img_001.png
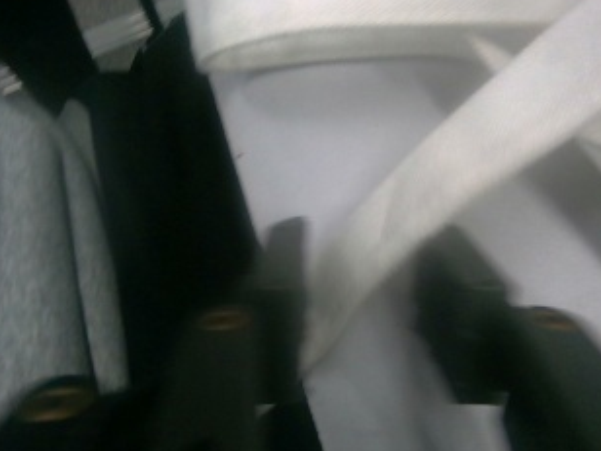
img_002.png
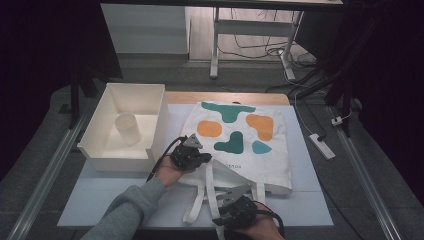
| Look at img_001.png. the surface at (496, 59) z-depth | 115 millimeters. |
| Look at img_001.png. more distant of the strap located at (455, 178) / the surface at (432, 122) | The surface at (432, 122). |
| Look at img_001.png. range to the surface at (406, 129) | 115 millimeters. |
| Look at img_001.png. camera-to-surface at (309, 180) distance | 115 millimeters. |
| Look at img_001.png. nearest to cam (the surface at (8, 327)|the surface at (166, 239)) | The surface at (8, 327). |
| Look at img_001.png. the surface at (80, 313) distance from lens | 176 millimeters. |
